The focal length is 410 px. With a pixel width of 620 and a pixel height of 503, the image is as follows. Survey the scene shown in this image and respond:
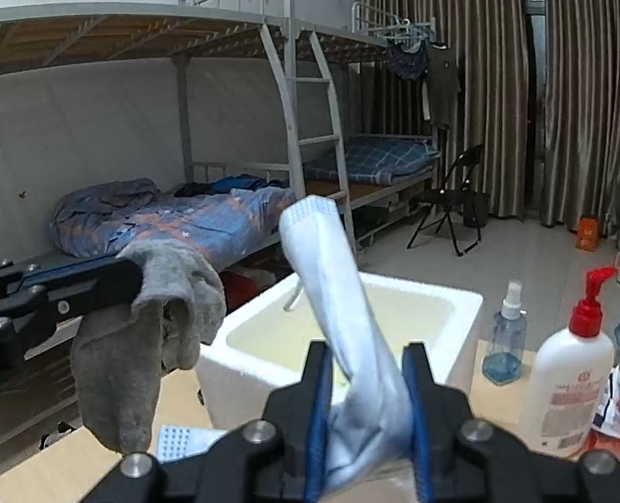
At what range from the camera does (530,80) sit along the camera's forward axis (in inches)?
117.04

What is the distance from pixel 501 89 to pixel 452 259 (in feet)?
5.389

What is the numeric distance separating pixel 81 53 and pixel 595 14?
11.787ft

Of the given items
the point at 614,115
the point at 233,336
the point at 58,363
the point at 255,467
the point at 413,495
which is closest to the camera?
the point at 255,467

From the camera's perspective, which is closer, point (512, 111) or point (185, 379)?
point (185, 379)

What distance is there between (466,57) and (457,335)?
3.584 m

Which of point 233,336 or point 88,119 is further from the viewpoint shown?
point 88,119

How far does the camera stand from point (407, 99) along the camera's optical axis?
359.8 centimetres

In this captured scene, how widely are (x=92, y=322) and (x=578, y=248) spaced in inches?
127.77

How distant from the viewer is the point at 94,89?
199.0 cm

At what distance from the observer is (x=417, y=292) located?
0.341m

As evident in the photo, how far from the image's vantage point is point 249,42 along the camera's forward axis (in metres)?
2.154

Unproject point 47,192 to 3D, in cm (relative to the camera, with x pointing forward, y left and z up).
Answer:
(189.4, 145.0, 31.0)

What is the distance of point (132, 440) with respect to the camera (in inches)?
6.39

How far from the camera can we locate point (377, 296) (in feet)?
1.190

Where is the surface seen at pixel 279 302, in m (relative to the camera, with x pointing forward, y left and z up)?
(0.348, 0.027, -0.044)

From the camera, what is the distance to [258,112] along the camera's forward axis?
2988mm

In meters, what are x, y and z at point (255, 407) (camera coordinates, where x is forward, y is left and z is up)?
(0.257, 0.038, -0.103)

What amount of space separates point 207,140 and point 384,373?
2.806m

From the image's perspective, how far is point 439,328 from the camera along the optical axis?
0.333 meters

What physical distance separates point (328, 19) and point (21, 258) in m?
3.176

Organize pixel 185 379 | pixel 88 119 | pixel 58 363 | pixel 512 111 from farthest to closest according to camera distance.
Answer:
pixel 512 111, pixel 88 119, pixel 58 363, pixel 185 379

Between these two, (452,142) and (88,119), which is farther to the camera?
(452,142)
